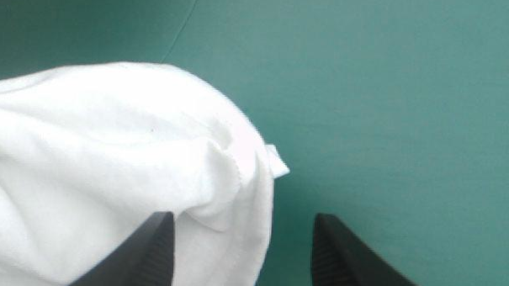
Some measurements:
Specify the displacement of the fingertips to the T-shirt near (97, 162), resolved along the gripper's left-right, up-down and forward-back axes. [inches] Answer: 1.9 to the left / 0.6 up / 0.9 forward
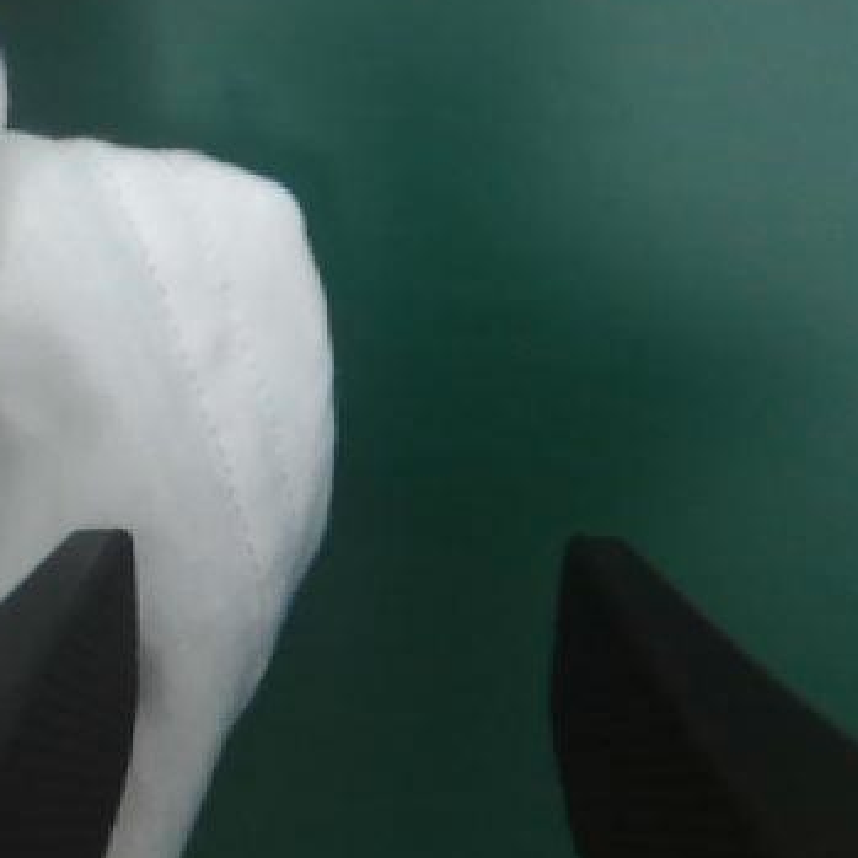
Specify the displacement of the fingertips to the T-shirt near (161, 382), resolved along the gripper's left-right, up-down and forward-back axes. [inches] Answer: 0.7 to the left / 0.9 up / 0.3 forward
